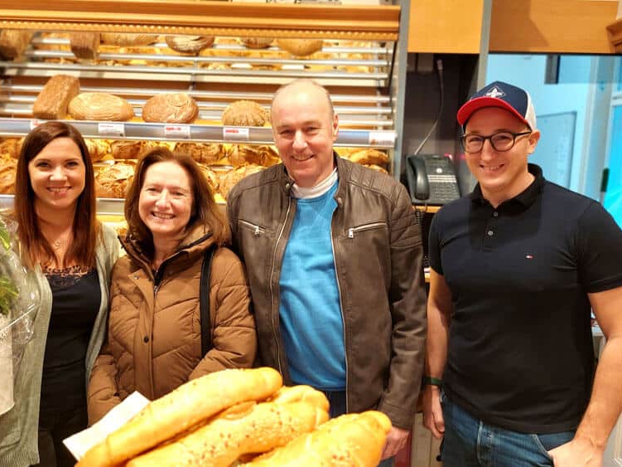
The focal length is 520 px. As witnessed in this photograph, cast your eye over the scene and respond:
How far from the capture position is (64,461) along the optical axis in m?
1.58

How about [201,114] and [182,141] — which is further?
[201,114]

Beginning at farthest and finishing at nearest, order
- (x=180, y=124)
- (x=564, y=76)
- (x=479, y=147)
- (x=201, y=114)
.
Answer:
(x=564, y=76)
(x=201, y=114)
(x=180, y=124)
(x=479, y=147)

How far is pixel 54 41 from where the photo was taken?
2.80m

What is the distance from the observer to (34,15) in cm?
230

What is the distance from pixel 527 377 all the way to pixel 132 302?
1078 millimetres

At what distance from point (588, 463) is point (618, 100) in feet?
14.5

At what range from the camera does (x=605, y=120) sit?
499 centimetres

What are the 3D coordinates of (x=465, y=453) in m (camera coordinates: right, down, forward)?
(0.44, 0.62, 1.48)

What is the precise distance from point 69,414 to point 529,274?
53.8 inches

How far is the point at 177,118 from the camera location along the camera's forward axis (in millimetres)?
2336

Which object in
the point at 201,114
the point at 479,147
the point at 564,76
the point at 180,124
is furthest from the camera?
the point at 564,76

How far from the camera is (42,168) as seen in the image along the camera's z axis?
1484mm

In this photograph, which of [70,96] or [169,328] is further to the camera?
[70,96]

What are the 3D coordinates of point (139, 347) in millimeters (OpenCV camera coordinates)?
(-455, 301, 1371)

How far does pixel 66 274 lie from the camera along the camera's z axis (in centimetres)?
151

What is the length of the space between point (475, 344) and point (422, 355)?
0.20m

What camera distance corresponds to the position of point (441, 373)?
166 cm

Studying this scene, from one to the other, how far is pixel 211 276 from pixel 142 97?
161 centimetres

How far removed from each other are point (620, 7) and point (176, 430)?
280 centimetres

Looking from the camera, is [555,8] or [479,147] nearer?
[479,147]

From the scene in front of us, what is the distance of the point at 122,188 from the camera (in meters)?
2.37

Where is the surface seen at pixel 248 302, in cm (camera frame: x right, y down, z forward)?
(-18, 20, 149)
